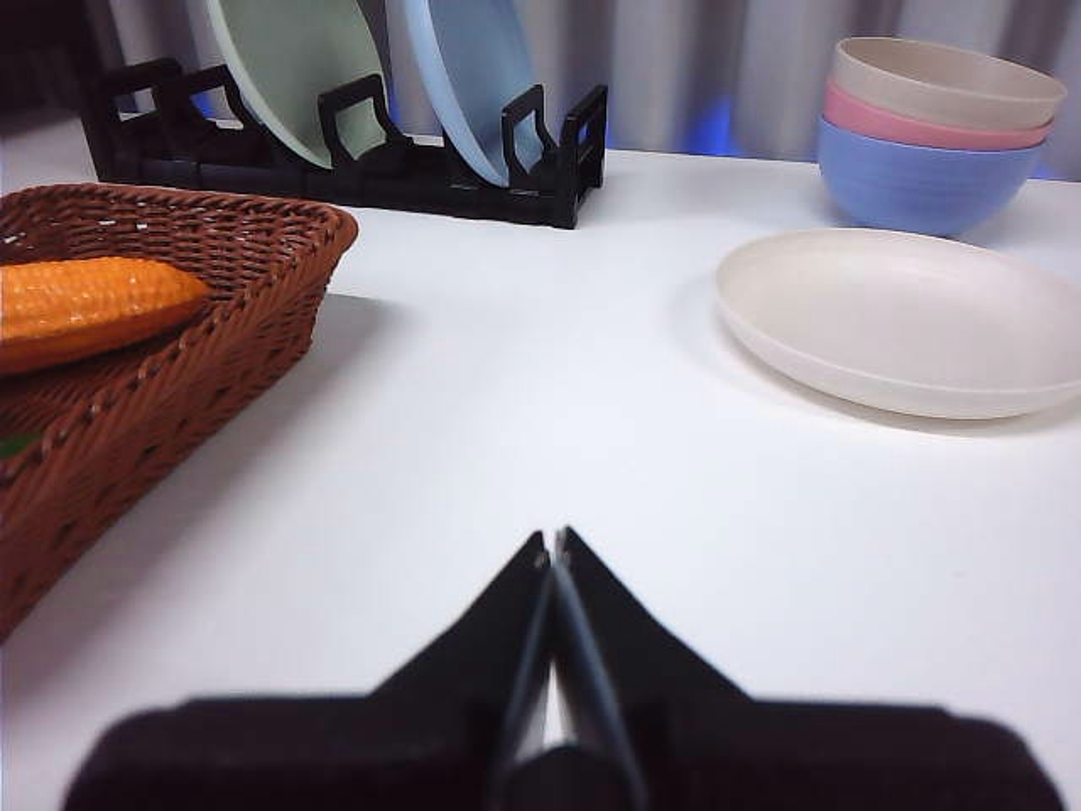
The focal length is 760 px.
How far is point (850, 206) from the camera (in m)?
0.55
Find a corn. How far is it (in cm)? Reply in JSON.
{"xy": [93, 304], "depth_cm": 34.1}
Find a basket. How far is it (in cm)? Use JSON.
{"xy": [188, 362], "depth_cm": 27.2}
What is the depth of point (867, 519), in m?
0.30
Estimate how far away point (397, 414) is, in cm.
36.1
